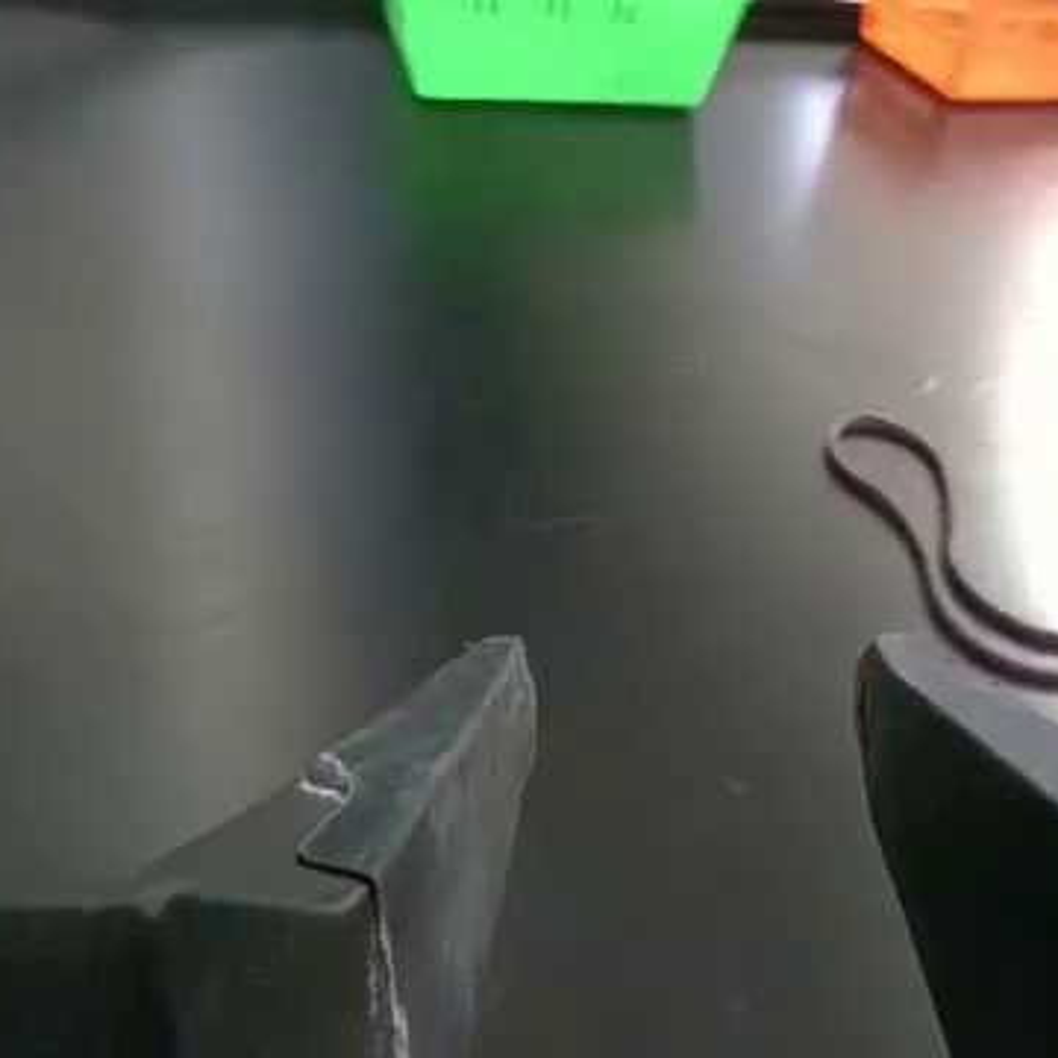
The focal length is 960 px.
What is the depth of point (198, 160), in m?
0.334
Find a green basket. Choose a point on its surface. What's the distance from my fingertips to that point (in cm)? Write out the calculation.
Where the fingertips would meet: at (712, 693), depth ≈ 10.9 cm
Green basket: at (627, 54), depth ≈ 40.3 cm
Ahead = object depth − fingertip depth = 40.3 − 10.9 = 29.4 cm
Right of the fingertips ≈ -0.7 cm
Down from the fingertips ≈ -22.0 cm
Total distance = √(ahead² + right² + down²) = √(29.4² + (-0.7)² + (-22.0)²) = 36.7 cm
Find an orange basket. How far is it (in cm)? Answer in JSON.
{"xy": [991, 48], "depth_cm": 47.8}
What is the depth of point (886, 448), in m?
0.273
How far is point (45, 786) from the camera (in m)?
0.165
